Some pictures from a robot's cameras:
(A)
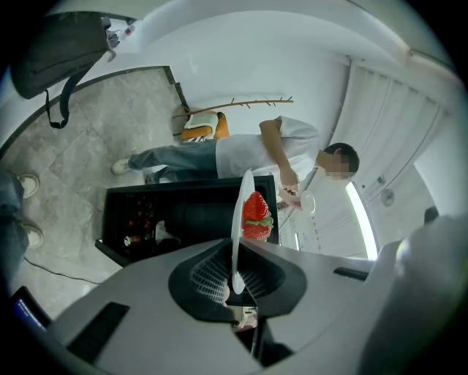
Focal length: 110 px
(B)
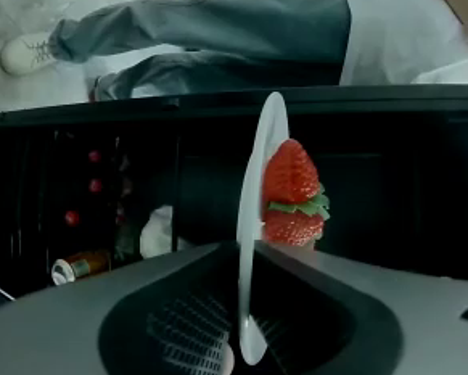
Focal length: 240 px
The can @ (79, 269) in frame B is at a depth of 0.42m.
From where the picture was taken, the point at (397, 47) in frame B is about 0.33m away.
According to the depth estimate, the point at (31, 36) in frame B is 0.46m from the camera.
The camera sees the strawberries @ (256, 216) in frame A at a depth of 0.12m.
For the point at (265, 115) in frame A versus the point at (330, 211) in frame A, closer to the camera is the point at (265, 115) in frame A.
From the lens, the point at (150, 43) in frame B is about 0.47m away.
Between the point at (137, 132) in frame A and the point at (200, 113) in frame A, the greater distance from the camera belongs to the point at (200, 113) in frame A.
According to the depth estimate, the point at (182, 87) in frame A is 1.25m from the camera.
